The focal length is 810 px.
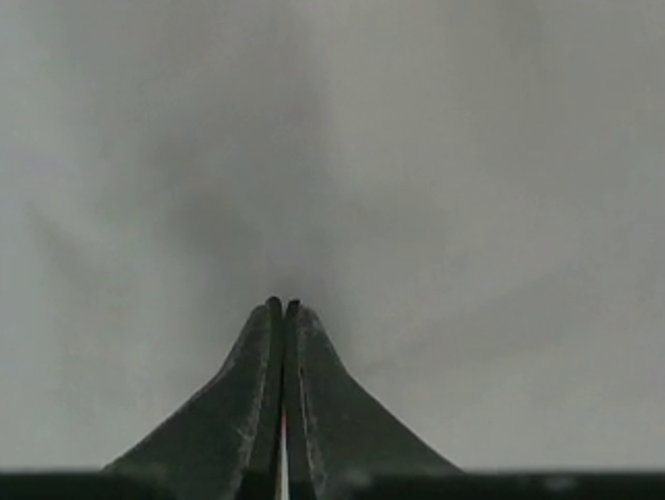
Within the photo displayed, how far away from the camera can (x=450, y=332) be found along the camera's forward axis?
0.521ft

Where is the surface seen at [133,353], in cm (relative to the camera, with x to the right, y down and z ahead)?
(-3.8, 2.0, 15.4)

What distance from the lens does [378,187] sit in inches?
5.91

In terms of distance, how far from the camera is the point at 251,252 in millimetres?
151

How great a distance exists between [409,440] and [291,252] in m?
0.068

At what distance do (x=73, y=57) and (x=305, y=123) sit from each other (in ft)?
0.140

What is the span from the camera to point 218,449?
0.084 meters

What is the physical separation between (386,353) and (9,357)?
0.072 metres

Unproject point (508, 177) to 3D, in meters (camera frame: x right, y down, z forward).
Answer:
(0.033, -0.014, 0.152)

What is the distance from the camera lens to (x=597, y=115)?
0.494ft

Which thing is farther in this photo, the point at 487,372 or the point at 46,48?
the point at 487,372

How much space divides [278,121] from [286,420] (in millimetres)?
64

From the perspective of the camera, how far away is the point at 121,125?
5.64 inches

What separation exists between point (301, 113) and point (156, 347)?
0.052 m

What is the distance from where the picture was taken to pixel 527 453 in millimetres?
167

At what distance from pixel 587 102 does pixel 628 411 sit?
0.063 metres

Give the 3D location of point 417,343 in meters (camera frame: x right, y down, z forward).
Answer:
(0.016, 0.018, 0.159)

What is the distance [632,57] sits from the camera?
0.148m

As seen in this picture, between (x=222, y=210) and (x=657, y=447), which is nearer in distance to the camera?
(x=222, y=210)

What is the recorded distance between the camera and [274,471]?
0.272 ft

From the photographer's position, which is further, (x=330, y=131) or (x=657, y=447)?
(x=657, y=447)
